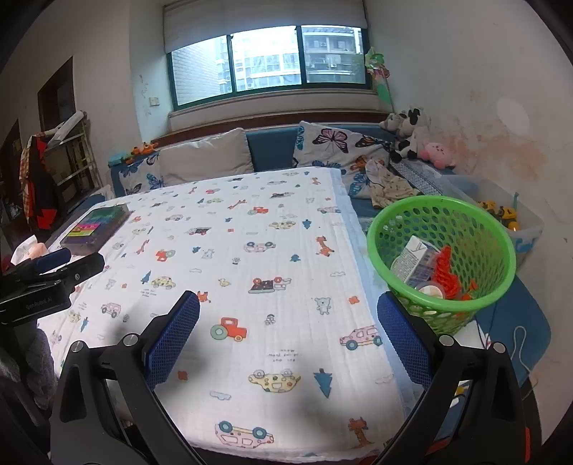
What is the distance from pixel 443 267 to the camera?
0.979 ft

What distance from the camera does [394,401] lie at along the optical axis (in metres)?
0.145

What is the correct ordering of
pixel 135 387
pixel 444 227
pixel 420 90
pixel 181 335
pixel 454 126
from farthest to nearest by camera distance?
1. pixel 420 90
2. pixel 454 126
3. pixel 444 227
4. pixel 181 335
5. pixel 135 387

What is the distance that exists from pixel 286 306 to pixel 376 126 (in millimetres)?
1441

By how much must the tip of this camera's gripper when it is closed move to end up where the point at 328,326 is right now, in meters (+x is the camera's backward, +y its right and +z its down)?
(-0.103, 0.045, 0.073)

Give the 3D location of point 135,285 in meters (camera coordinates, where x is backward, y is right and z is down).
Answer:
(-0.303, -0.261, 0.094)

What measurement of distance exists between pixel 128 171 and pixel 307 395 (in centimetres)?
172.4

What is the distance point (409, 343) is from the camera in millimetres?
73

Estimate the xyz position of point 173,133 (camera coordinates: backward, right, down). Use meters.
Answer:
(-1.563, -0.970, -0.830)

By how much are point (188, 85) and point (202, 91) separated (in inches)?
7.69

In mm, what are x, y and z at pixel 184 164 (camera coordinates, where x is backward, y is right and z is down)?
(-1214, -641, -408)

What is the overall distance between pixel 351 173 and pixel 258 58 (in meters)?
1.577

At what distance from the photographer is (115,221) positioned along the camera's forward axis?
48.8cm

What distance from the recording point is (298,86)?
1.794m

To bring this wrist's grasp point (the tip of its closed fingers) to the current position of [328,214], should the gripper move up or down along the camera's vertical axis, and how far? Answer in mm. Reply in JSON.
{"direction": "up", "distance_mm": 70}

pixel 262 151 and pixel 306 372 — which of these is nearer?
pixel 306 372

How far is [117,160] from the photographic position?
51.94 inches

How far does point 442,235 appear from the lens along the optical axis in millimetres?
395

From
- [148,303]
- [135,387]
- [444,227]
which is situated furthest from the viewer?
[444,227]

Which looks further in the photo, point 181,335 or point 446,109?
point 446,109

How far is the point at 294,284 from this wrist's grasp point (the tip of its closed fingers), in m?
0.168

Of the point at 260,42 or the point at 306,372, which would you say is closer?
the point at 306,372

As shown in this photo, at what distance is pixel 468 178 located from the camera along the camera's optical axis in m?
0.726

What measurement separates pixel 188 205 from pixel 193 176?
791 mm

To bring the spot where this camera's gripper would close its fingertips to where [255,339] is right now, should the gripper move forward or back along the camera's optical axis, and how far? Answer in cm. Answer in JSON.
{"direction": "forward", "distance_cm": 9.7}

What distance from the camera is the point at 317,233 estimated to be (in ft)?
1.261

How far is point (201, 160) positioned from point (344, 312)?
124.6 centimetres
